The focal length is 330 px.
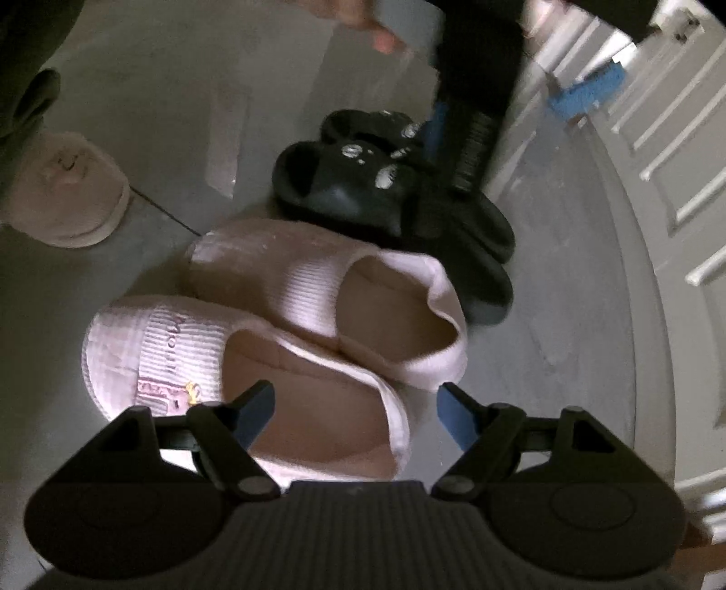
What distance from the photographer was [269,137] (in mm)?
409

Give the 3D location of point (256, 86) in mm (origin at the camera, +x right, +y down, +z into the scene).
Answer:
(-166, -361, 463)

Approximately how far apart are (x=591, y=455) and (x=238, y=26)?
37.20 inches

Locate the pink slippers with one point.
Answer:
(282, 345)

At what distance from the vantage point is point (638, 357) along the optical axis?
0.50 meters

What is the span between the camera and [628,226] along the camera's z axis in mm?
693

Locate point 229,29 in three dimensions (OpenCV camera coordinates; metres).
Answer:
(-0.300, -0.648, 0.561)

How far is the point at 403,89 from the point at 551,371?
0.62 m

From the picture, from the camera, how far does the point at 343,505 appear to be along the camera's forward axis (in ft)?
0.17

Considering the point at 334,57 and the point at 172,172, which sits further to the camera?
the point at 334,57

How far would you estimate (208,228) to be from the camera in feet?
1.05

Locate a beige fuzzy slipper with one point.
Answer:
[73, 191]

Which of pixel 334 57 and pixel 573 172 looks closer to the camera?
pixel 334 57

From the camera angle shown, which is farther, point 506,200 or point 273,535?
point 506,200

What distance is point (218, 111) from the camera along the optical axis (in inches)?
15.97

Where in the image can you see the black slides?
[386,200]

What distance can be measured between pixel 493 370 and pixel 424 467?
14.2cm

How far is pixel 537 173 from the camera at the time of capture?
0.67 metres

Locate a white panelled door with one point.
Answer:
(672, 182)

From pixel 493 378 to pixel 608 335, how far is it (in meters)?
0.33

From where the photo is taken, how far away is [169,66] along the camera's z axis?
42.9 cm
